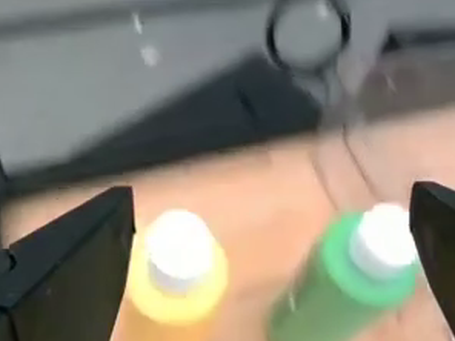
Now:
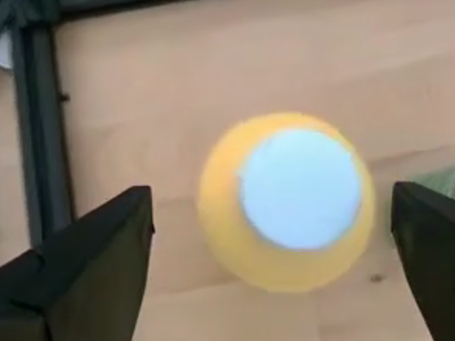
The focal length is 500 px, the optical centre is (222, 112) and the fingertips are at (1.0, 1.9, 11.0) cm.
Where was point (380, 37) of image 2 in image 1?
[246, 201]
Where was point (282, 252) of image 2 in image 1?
[175, 283]
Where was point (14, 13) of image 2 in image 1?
out of view
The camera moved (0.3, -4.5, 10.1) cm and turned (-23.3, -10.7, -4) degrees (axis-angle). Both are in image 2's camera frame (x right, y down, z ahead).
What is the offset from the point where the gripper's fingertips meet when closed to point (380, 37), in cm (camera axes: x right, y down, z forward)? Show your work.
In image 1: (246, 201)
Lens distortion: small
With the camera's turn undone = (246, 201) rotated by (23.3, 10.7, 4) degrees = (344, -1)
Parallax in y = -1 − 37 = -38 px
Pixels from centre = -1 − 112 = -113 px
Depth = (focal length × move down − pixels from centre × move ahead) ÷ parallax = (500 × (-4.5) − (-113) × 10.1) ÷ (-38) = (-2250 − (-1141.3)) ÷ (-38) = -1108.7 ÷ (-38) = 29.2 cm
Right of the camera = (x − centre x) × depth ÷ focal length = (380 − 222) × 29.2 ÷ 500 = 9.2 cm
Down from the camera = (y − centre y) × depth ÷ focal length = (37 − 112) × 29.2 ÷ 500 = -4.4 cm
Offset = (right, down, depth) − fingertips = (9.2, -4.4, 29.2) − (1.0, 1.9, 11.0) = (8.2, -6.3, 18.2) cm
If I closed now, would that point be between the fingertips? no
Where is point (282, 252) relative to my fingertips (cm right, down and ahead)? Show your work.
In image 1: (175, 283)
Lens distortion: small
With the camera's turn undone = (175, 283) rotated by (23.3, 10.7, 4) degrees = (266, 73)
Parallax in y = 73 − 252 = -179 px
Pixels from centre = 73 − 112 = -39 px
Depth = (focal length × move down − pixels from centre × move ahead) ÷ parallax = (500 × (-4.5) − (-39) × 10.1) ÷ (-179) = (-2250 − (-393.9)) ÷ (-179) = -1856.1 ÷ (-179) = 10.4 cm
Right of the camera = (x − centre x) × depth ÷ focal length = (282 − 222) × 10.4 ÷ 500 = 1.2 cm
Down from the camera = (y − centre y) × depth ÷ focal length = (252 − 112) × 10.4 ÷ 500 = 2.9 cm
Offset = (right, down, depth) − fingertips = (1.2, 2.9, 10.4) − (1.0, 1.9, 11.0) = (0.2, 1.0, -0.6) cm
If I closed now, would that point be between the fingertips? yes
